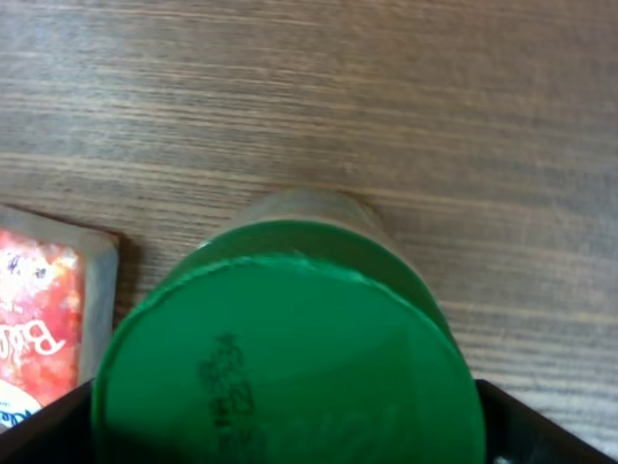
[request] If depth keying removed only the more distant of the green-lidded jar at (283, 377) and the red packet at (27, 267), would the red packet at (27, 267) disappear from the picture?
[reply] yes
[request] If the photo were a map with north at the top, would the red packet at (27, 267) be south of the green-lidded jar at (283, 377)?
[reply] no
[request] Suppose scene points in front of the lens get negative z values. Which object's z is the minimum of the two, the red packet at (27, 267) or the green-lidded jar at (283, 377)?
[reply] the red packet
[request] When adding a border on one side to centre the red packet at (27, 267), which side is left without a border, right or left?
[reply] right
[request] Suppose the planner mirrors the frame horizontally. Which side, left or right, holds the red packet at (27, 267)?
[reply] right
